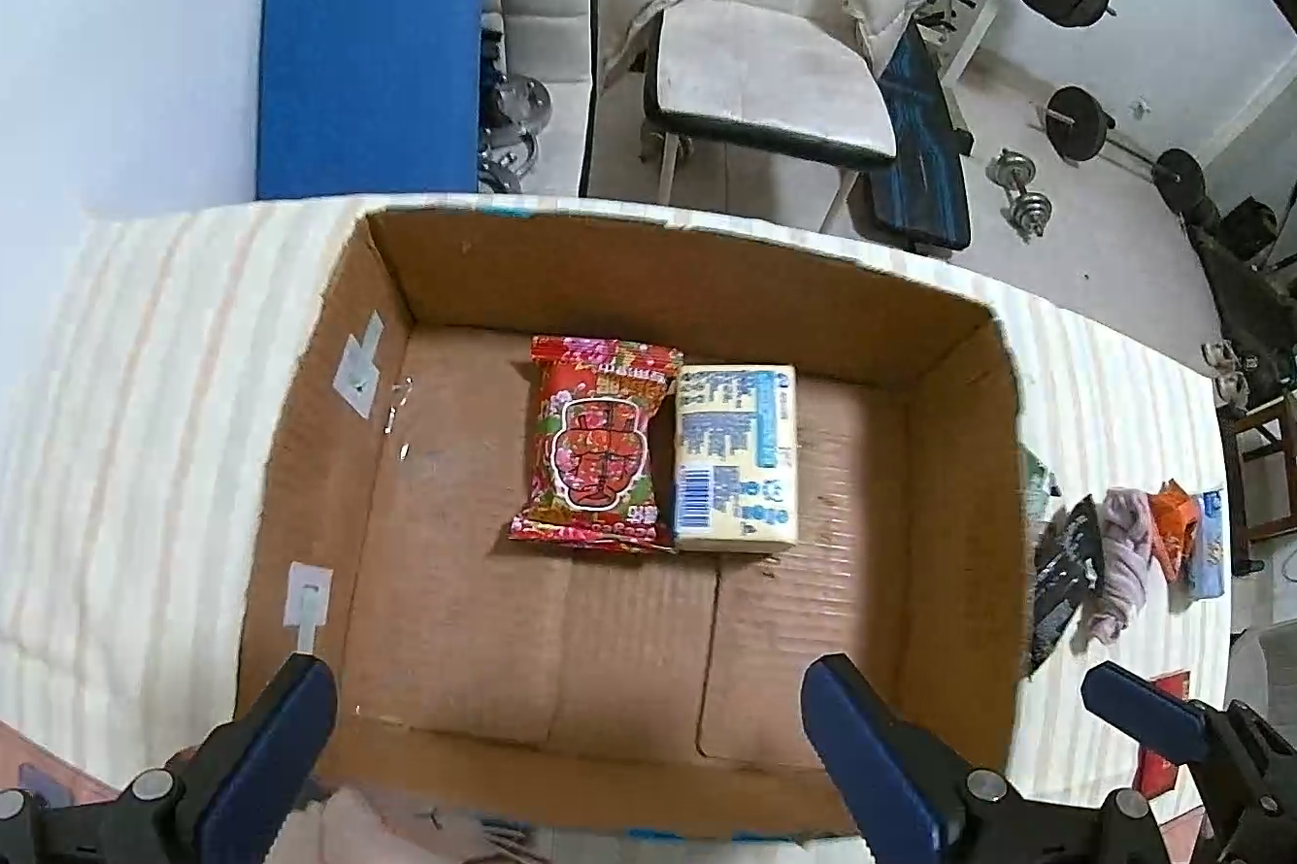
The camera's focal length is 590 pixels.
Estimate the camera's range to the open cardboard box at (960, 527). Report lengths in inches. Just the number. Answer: 10.5
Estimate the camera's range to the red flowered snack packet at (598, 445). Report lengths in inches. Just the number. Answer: 12.1
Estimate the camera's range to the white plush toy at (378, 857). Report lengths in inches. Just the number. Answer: 11.4
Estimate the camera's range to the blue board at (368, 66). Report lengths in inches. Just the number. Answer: 23.7
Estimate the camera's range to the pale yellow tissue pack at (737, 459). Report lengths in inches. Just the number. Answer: 11.3
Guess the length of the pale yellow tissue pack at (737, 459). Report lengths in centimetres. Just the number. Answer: 9.7
